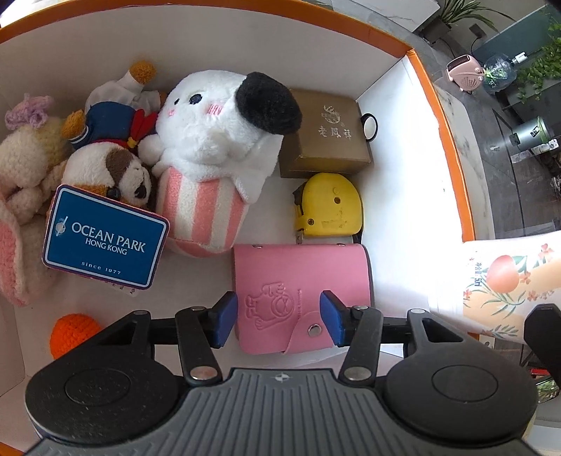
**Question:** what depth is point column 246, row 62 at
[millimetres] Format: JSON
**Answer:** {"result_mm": 137}

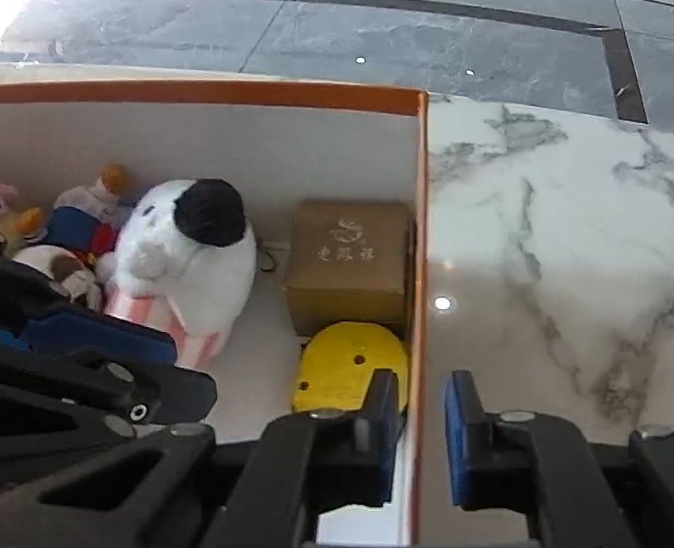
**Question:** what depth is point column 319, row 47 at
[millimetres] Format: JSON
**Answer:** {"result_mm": 1262}

